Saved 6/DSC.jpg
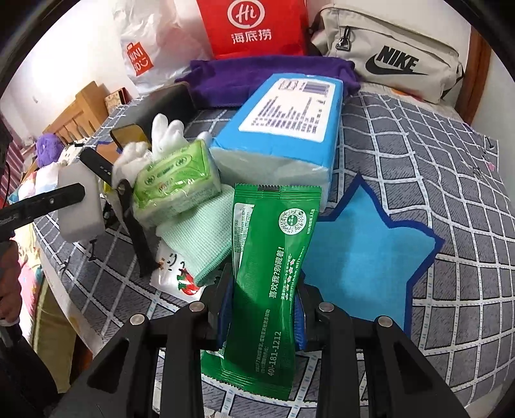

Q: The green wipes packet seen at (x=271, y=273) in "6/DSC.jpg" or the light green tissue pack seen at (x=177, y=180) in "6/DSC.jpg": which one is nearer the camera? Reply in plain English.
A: It looks like the green wipes packet is nearer.
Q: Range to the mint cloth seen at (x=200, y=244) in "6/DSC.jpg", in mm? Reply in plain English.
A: Close to 132 millimetres.
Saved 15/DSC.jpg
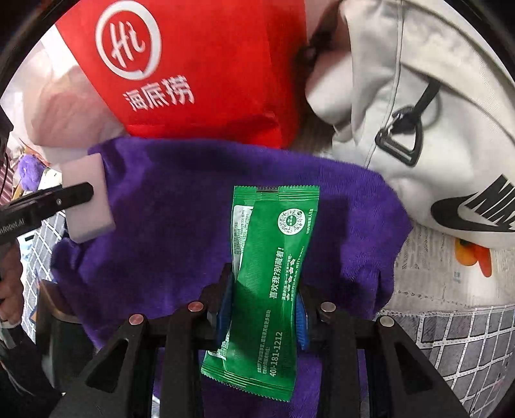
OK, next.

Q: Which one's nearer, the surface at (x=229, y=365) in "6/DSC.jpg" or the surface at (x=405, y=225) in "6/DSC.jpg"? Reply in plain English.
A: The surface at (x=229, y=365) in "6/DSC.jpg", by the look of it.
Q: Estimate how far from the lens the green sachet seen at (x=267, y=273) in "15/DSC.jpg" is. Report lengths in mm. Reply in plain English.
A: It's 97 millimetres away.
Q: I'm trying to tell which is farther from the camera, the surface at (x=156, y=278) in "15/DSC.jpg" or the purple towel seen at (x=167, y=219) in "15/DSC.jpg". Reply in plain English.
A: The purple towel seen at (x=167, y=219) in "15/DSC.jpg" lies farther out.
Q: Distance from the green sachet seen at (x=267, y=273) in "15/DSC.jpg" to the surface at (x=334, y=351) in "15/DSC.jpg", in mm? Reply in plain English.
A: Around 54 millimetres, point to point.
